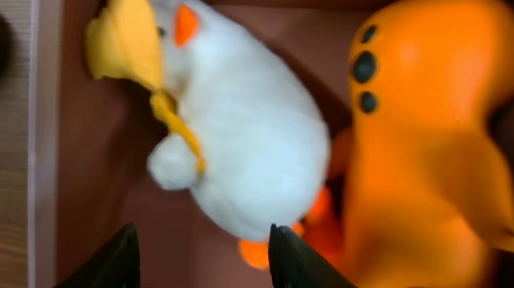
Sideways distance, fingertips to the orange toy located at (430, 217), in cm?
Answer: right 8.5 cm
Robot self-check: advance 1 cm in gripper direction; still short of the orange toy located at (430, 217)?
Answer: yes
